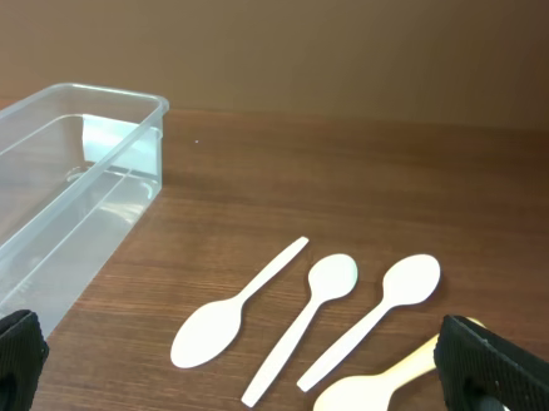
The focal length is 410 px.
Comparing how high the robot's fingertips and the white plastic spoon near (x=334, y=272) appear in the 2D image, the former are lower.
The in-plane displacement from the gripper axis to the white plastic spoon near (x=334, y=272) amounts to 8.0 cm right and 14.5 cm down.
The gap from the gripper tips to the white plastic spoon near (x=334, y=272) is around 27.4 cm.
